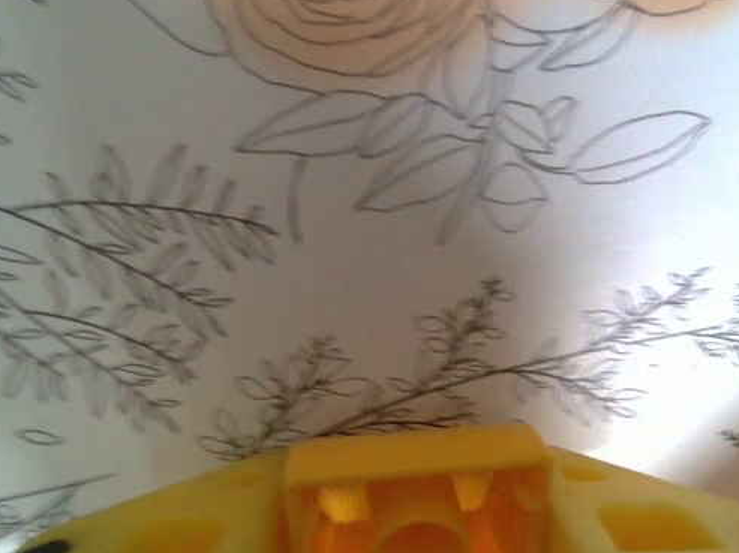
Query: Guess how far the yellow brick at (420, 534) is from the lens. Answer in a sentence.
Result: The yellow brick at (420, 534) appears at a camera distance of 8.0 centimetres.
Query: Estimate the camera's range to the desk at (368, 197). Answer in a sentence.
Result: The camera sees the desk at (368, 197) at a depth of 7.9 centimetres.
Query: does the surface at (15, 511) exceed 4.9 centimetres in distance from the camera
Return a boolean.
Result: true
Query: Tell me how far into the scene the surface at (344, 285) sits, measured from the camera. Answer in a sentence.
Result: From where the picture was taken, the surface at (344, 285) is about 8.4 centimetres away.
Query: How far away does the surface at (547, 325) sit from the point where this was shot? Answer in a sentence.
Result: The surface at (547, 325) has a depth from the camera of 8.8 centimetres.
